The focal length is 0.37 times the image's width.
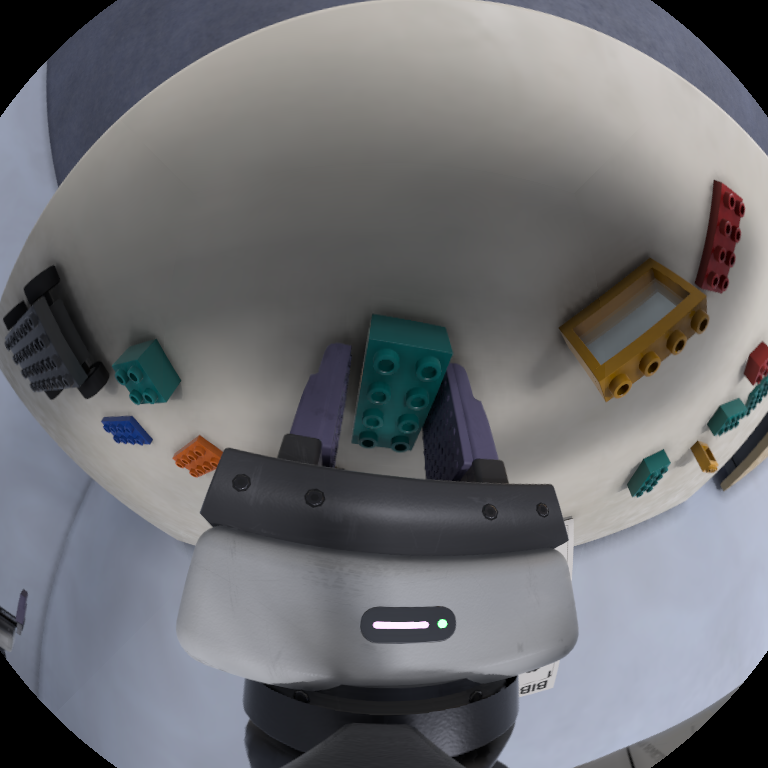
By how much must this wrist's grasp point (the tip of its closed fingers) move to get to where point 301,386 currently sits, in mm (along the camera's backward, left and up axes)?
(-10, 46, -1)

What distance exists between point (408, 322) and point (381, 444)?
2.48 inches

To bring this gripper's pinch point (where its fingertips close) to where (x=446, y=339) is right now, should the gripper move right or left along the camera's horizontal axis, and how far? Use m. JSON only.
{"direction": "right", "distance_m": 0.021}

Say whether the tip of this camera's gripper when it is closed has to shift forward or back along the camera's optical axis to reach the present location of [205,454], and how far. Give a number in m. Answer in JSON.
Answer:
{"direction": "forward", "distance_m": 0.053}

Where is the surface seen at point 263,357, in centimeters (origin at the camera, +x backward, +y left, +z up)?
(-12.9, 5.9, 1.3)

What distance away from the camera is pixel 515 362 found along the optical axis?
0.13 metres

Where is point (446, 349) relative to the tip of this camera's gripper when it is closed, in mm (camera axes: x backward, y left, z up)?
(29, -20, 13)

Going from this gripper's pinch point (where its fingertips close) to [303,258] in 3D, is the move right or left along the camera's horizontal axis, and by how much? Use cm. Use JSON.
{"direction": "left", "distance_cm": 3.4}

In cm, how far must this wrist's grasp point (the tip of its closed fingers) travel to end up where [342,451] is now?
7.1

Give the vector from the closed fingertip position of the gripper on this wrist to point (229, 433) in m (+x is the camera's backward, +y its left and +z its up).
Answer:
(-0.042, 0.110, -0.034)

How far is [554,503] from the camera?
2.63 inches

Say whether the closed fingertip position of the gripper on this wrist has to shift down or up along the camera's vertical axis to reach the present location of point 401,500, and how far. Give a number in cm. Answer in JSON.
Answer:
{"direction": "down", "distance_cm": 2.7}

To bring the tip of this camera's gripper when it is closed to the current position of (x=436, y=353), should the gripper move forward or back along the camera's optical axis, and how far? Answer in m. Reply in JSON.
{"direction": "back", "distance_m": 0.030}

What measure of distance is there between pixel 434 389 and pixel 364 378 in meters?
0.03

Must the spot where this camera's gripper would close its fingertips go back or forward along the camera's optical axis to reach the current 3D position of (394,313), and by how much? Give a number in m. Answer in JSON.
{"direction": "back", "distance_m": 0.019}

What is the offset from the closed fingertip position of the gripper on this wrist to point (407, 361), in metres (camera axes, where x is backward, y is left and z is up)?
(0.027, -0.006, 0.009)

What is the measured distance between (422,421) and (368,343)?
4.8 centimetres

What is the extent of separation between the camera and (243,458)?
0.202 feet

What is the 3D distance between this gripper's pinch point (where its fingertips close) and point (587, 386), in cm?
11.6

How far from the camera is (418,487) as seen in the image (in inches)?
2.59
